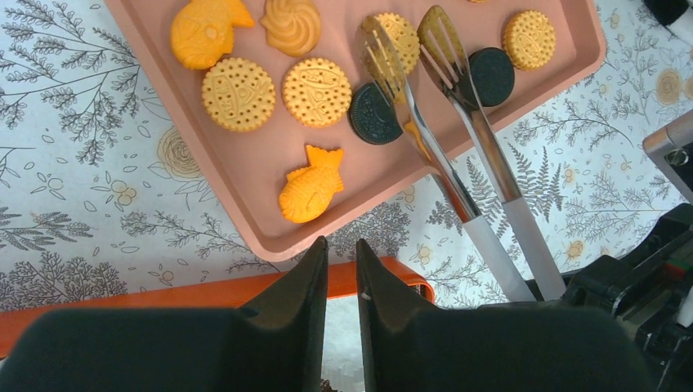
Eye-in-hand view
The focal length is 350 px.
Between pixel (485, 74) and pixel (144, 133), the one that comes first in depth is pixel (144, 133).
From the lens, pixel (289, 186) is about 24.3 cm away.
Between pixel (158, 322) and pixel (210, 171), the nearer to the camera turns out to be pixel (158, 322).
Pixel (485, 74) and pixel (210, 171) sit about 22.1 cm from each other.
Measured from the camera, pixel (215, 80) is 22.4 cm away.
